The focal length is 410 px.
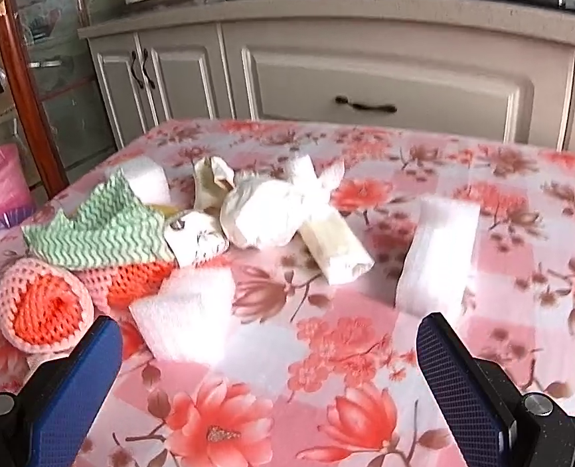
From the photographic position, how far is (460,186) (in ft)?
1.477

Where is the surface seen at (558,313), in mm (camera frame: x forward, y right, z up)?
(281, 225, -69)

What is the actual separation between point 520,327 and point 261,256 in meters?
0.241

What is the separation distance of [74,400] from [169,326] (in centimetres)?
19.5

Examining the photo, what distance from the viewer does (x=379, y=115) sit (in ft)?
2.360

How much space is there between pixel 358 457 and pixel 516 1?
0.634 metres

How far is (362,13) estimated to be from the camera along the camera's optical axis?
0.598 metres

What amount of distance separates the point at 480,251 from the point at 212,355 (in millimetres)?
257

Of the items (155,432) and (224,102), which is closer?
(155,432)

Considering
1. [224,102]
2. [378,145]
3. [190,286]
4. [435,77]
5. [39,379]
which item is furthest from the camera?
[224,102]

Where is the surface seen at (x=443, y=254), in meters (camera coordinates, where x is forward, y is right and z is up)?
(0.305, 0.122, -0.017)

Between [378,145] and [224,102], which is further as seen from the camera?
[224,102]

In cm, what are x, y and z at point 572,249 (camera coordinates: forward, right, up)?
(33.8, 28.5, -1.9)

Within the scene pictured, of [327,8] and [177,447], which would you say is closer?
[177,447]

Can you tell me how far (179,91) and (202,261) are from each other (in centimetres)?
85.2

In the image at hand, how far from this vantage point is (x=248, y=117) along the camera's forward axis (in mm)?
951

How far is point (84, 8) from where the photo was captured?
135.7 cm

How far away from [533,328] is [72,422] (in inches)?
12.42

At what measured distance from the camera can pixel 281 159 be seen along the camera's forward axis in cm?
55.4

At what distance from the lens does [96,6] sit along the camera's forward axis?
1.394 meters

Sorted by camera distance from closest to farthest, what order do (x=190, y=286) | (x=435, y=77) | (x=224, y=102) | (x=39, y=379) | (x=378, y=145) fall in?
(x=39, y=379) → (x=190, y=286) → (x=378, y=145) → (x=435, y=77) → (x=224, y=102)

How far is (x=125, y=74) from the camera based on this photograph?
1216 millimetres

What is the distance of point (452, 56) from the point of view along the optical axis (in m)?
0.565
